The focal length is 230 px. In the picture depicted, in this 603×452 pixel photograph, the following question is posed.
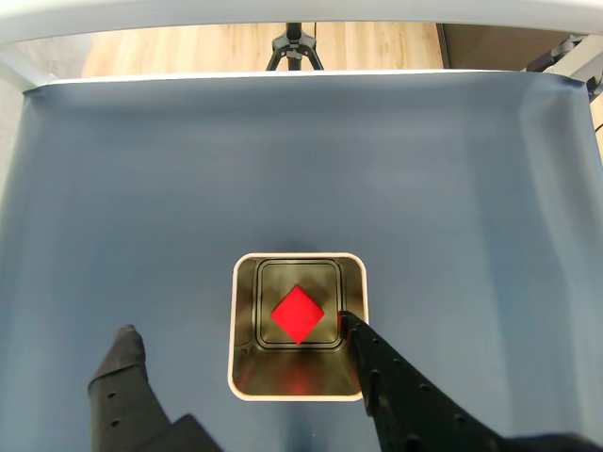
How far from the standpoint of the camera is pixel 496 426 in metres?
0.19

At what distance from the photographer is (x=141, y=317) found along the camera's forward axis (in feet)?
0.64

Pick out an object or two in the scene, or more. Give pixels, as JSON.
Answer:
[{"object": "tripod", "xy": [294, 42]}, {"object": "red cube", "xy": [298, 314]}, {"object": "container", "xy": [247, 366]}]

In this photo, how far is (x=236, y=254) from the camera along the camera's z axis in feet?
0.66

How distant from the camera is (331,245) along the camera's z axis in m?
0.20

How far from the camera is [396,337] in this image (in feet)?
0.64

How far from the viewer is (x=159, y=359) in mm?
193

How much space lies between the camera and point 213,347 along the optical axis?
7.66 inches
